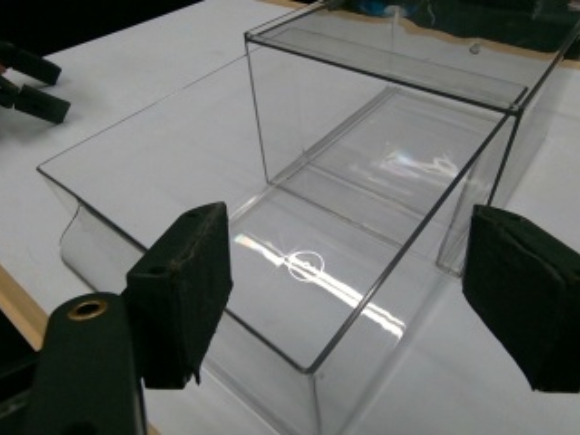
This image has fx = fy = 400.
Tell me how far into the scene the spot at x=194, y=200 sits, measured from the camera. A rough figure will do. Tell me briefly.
The distance between the lens and the spot at x=194, y=200 is 12 inches.
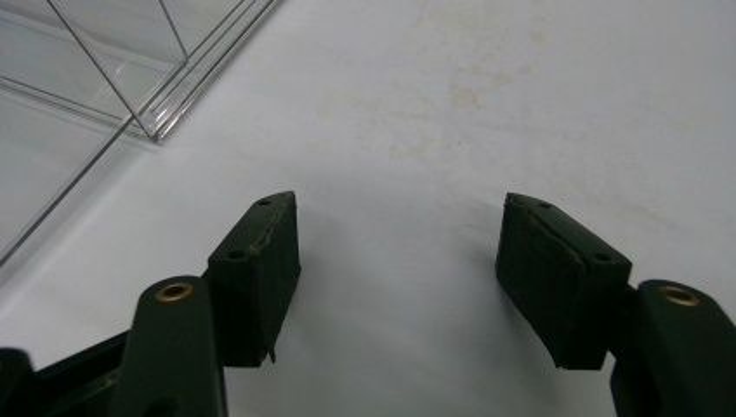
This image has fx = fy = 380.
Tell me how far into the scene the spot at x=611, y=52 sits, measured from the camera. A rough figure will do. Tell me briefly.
The distance between the lens and the spot at x=611, y=52 is 6 inches.
